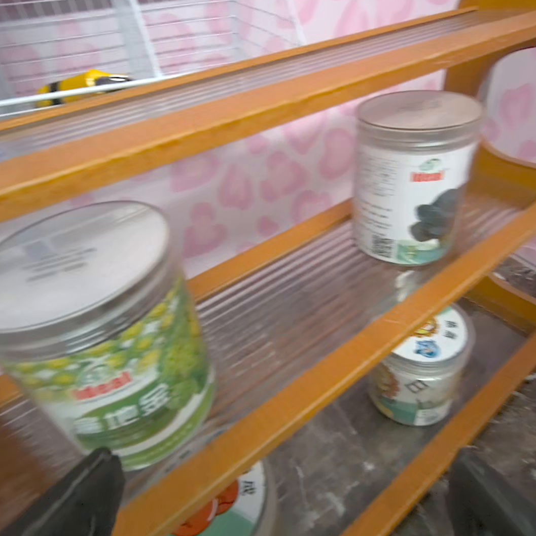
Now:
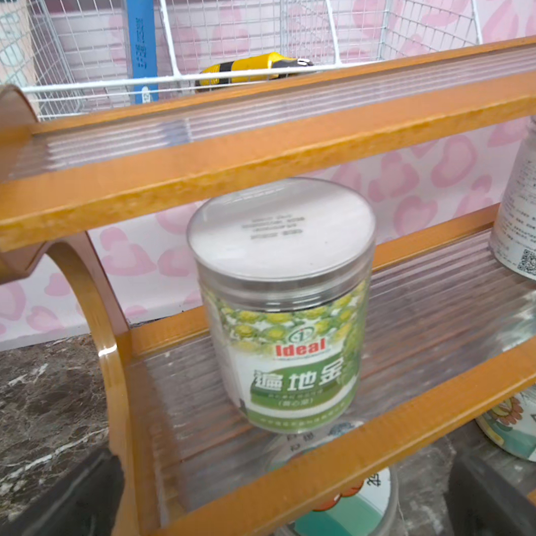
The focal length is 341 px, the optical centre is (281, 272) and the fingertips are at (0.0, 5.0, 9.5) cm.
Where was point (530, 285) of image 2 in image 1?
[385, 266]
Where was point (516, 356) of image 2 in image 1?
[362, 339]
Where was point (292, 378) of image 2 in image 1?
[108, 417]
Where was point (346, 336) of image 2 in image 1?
[157, 362]
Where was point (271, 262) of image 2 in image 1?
[42, 305]
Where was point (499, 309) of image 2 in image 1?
[355, 294]
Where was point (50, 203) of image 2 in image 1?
out of view
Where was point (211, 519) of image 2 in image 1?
out of view
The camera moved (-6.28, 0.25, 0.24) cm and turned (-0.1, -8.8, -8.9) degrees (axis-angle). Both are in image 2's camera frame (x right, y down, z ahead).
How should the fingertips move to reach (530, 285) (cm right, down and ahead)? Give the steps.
In image 1: (385, 266)
Lens distortion: small
With the camera's turn undone = (385, 266) rotated by (0.1, 8.8, 8.9) degrees = (445, 286)
Parallax in x = 445 - 530 = -85 px
Pixels from centre = 445 - 281 = 164 px
Depth = (focal length * move right - pixels from centre * move ahead) / parallax = (341 * (-6.28) - 164 * 0.24) / (-85) = (-2141.48 - 39.36) / (-85) = -2180.84 / (-85) = 25.7 cm
Right of the camera = (x - centre x) * depth / focal length = (530 - 281) * 25.7 / 341 = 18.8 cm
Down from the camera = (y - centre y) * depth / focal length = (285 - 272) * 25.7 / 341 = 1.0 cm
Offset = (right, down, depth) - fingertips = (18.8, 1.0, 25.7) - (0.0, 5.0, 9.5) = (18.8, -4.0, 16.2) cm
Between the fingers? no
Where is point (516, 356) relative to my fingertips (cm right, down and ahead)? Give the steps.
In image 1: (362, 339)
Lens distortion: small
With the camera's turn undone = (362, 339) rotated by (0.1, 8.8, 8.9) degrees = (407, 358)
Parallax in x = 407 - 516 = -109 px
Pixels from centre = 407 - 281 = 126 px
Depth = (focal length * move right - pixels from centre * move ahead) / parallax = (341 * (-6.28) - 126 * 0.24) / (-109) = (-2141.48 - 30.24) / (-109) = -2171.72 / (-109) = 19.9 cm
Right of the camera: about 13.8 cm
Down from the camera: about 4.6 cm
Offset = (right, down, depth) - fingertips = (13.8, 4.6, 19.9) - (0.0, 5.0, 9.5) = (13.8, -0.4, 10.4) cm
Between the fingers? no
